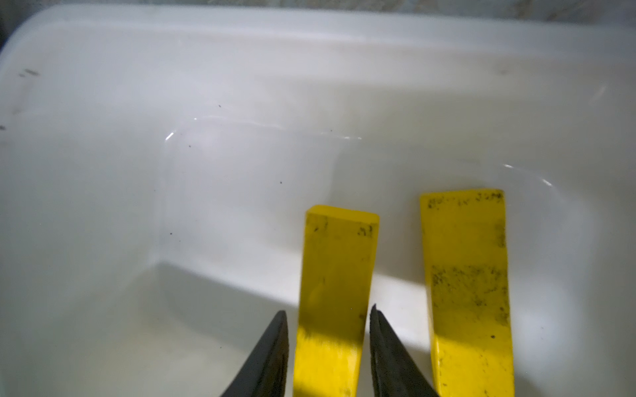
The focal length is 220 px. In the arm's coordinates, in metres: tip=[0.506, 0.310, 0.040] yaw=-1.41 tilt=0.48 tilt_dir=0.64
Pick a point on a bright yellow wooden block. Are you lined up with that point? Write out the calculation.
Bright yellow wooden block: at (462, 217)
Spot straight below the gripper: (324, 323)
Error right in the picture ≈ 0.055 m
Error up in the picture ≈ 0.044 m
Picture right, in the arm's axes = (cos(yaw), sin(yaw)) = (cos(-1.41), sin(-1.41)) = (0.160, -0.987)
Picture up, in the arm's axes = (-sin(yaw), cos(yaw)) = (0.987, 0.160)
Move = error right × picture right + error up × picture up = 0.055 × (0.160, -0.987) + 0.044 × (0.987, 0.160) = (0.052, -0.047) m
New position = tip + move = (0.506, 0.310) + (0.052, -0.047) = (0.558, 0.263) m
Length of the move = √(0.052² + (-0.047)²) = 0.070 m
Lined up (within 0.02 m)? 0.070 ≥ 0.02, so no
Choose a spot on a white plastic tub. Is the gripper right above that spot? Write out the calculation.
White plastic tub: at (186, 123)
Spot straight below the gripper: (324, 323)
Error right in the picture ≈ -0.089 m
Error up in the picture ≈ 0.089 m
Picture right, in the arm's axes = (cos(yaw), sin(yaw)) = (cos(-1.41), sin(-1.41)) = (0.160, -0.987)
Picture up, in the arm's axes = (-sin(yaw), cos(yaw)) = (0.987, 0.160)
Move = error right × picture right + error up × picture up = -0.089 × (0.160, -0.987) + 0.089 × (0.987, 0.160) = (0.074, 0.102) m
New position = tip + move = (0.506, 0.310) + (0.074, 0.102) = (0.580, 0.412) m
Length of the move = √(0.074² + 0.102²) = 0.126 m
Lined up (within 0.02 m)? 0.126 ≥ 0.02, so no
